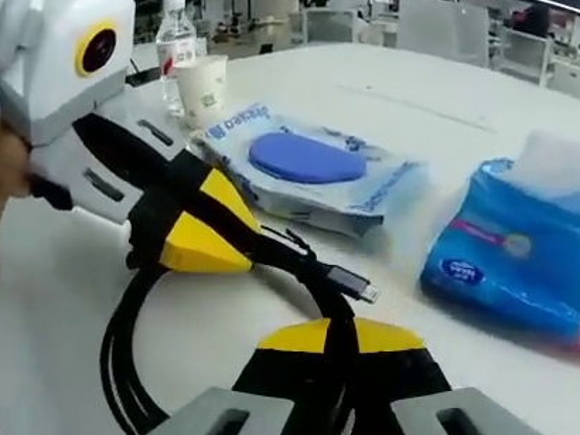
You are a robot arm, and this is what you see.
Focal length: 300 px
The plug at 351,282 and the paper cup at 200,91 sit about 29 cm from each other.
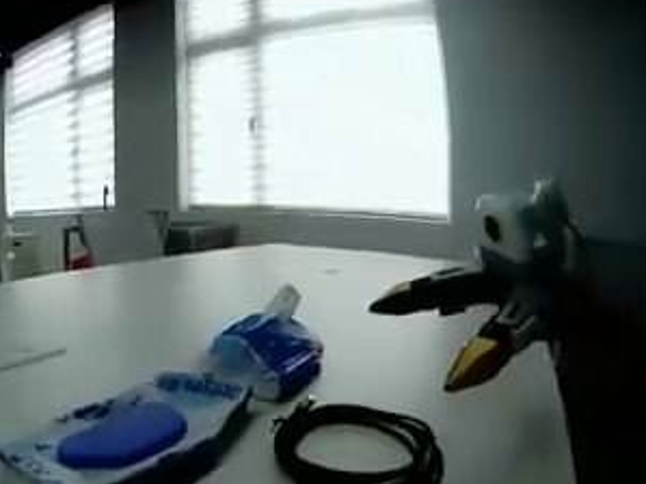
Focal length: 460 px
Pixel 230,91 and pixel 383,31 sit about 107 cm from each other.
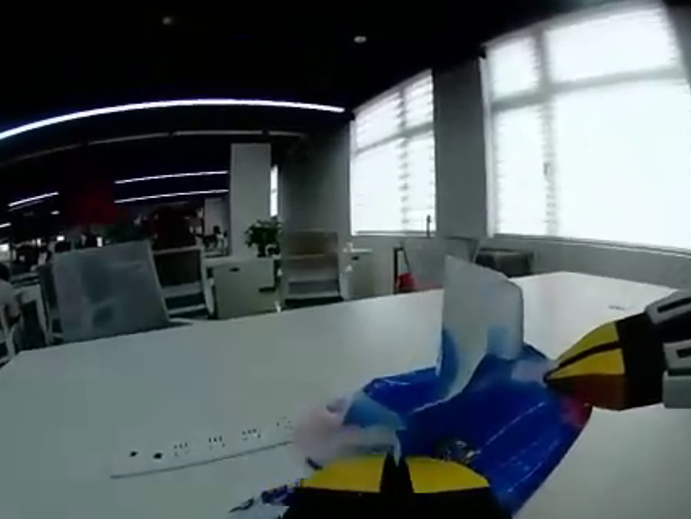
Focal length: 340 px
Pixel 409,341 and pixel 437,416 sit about 53 cm from each other.
